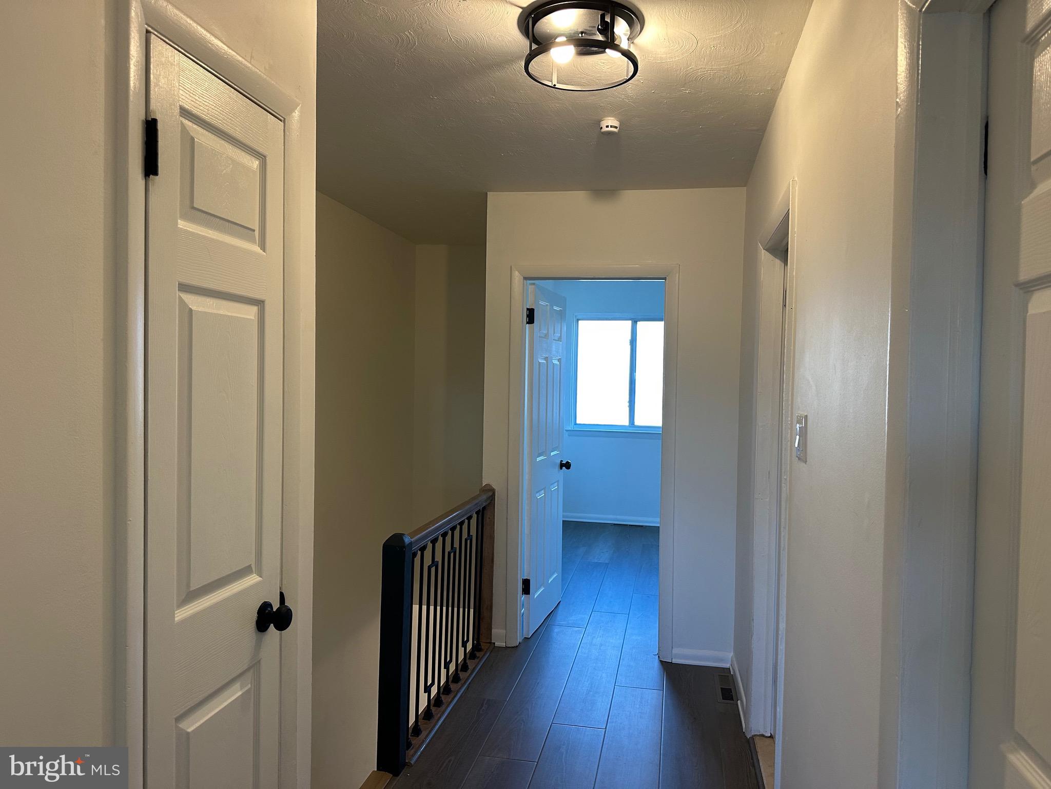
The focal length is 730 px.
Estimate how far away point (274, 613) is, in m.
1.603
